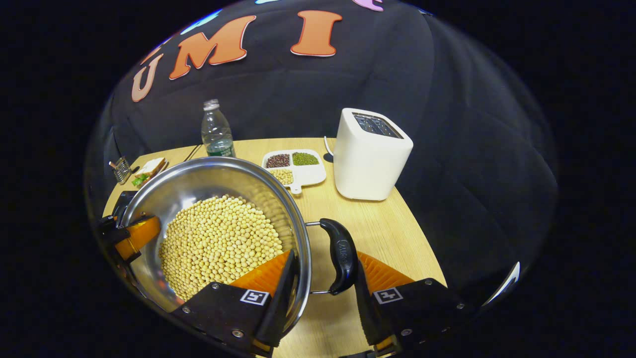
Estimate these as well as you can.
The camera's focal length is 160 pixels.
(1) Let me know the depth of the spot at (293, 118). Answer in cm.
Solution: 58.2 cm
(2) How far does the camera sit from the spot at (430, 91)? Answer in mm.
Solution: 470 mm
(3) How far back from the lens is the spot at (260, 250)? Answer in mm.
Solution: 166 mm
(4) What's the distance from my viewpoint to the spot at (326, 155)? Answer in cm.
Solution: 48.1 cm
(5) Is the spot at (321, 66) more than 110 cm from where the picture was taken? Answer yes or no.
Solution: no
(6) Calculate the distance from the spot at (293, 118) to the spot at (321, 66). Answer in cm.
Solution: 26.5 cm
